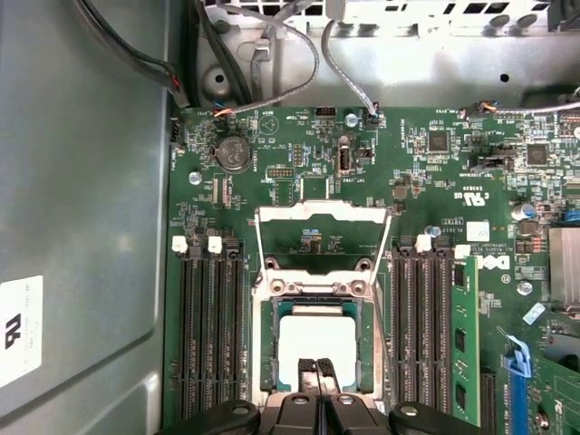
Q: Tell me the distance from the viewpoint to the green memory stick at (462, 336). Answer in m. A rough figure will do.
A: 0.19 metres
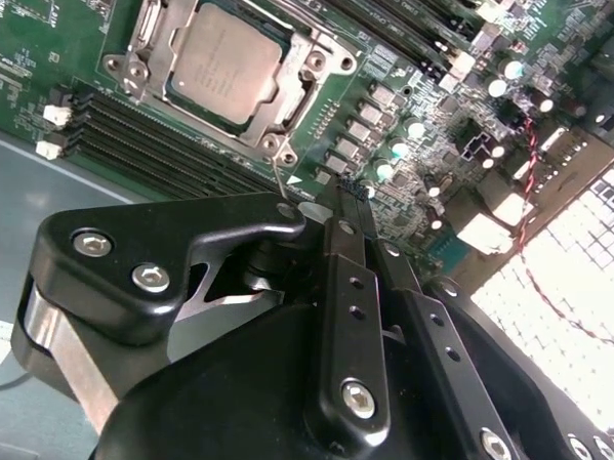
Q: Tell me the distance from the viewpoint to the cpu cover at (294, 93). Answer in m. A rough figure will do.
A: 0.19 metres
